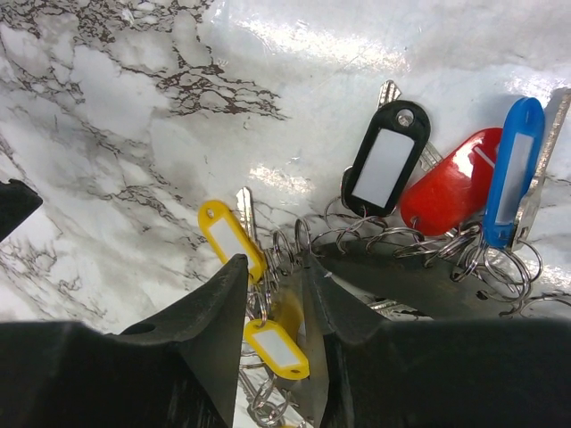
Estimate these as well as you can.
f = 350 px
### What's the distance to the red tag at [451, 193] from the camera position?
12.9 cm

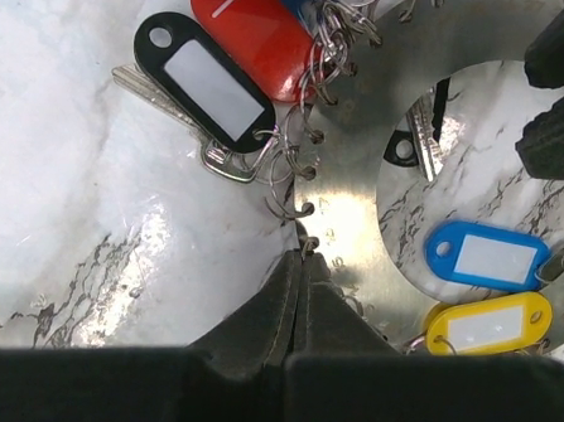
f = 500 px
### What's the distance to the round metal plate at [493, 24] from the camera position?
15.5 cm

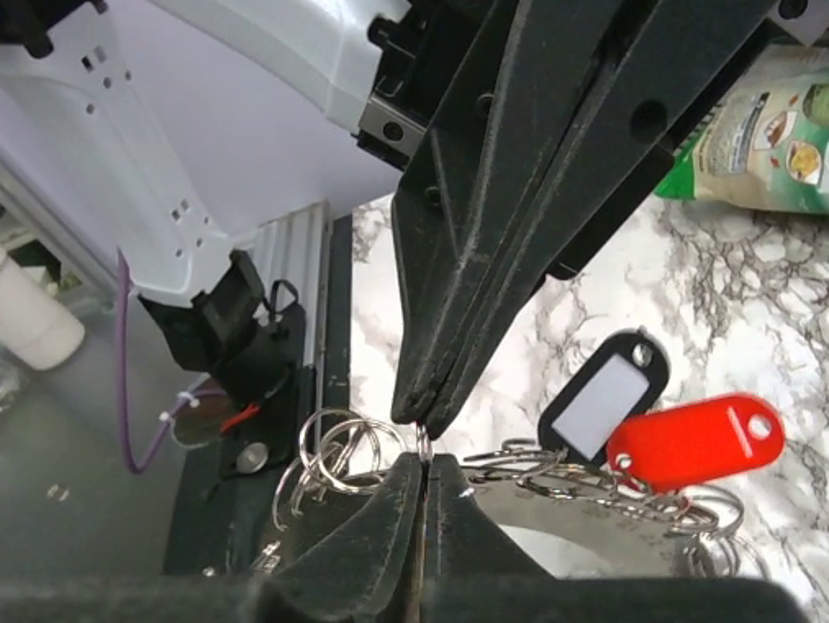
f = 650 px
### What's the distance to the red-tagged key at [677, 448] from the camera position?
17.5 cm

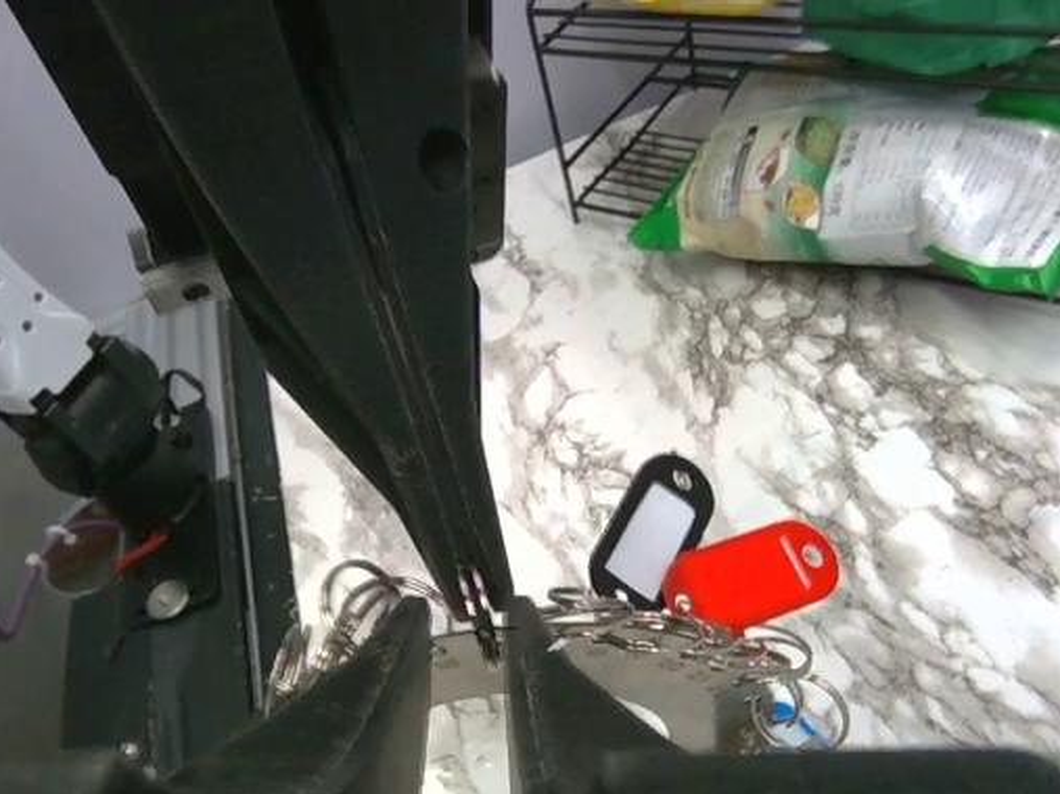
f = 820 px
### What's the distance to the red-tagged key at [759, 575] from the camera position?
19.6 cm

